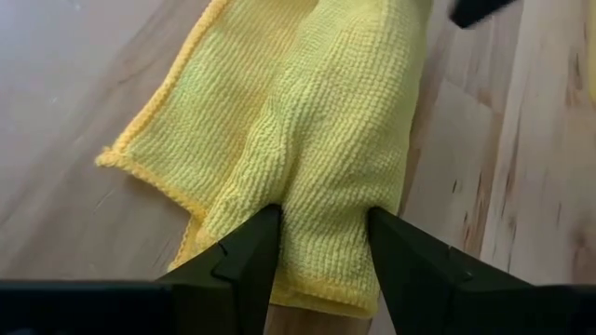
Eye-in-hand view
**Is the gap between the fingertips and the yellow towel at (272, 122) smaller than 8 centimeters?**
yes

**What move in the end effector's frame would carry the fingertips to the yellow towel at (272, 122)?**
left 2.0 centimeters, up 3.5 centimeters, forward 0.8 centimeters

